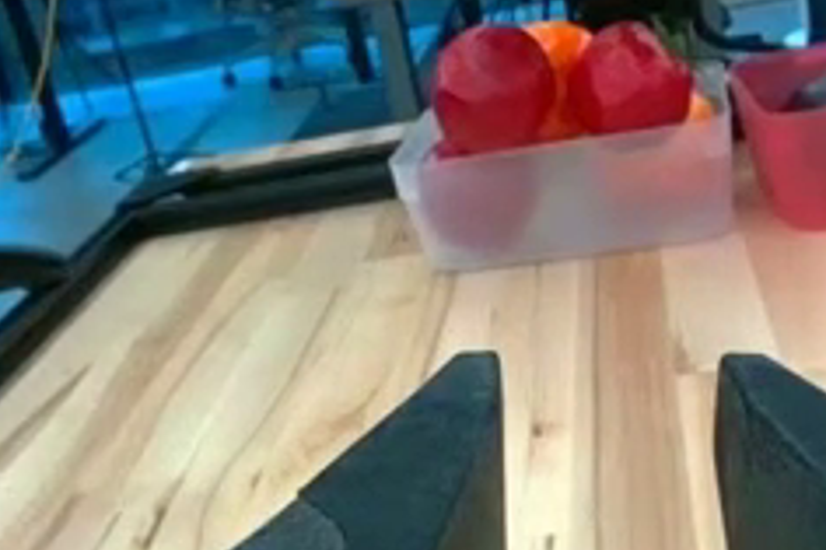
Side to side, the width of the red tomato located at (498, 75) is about 6.2 centimeters.
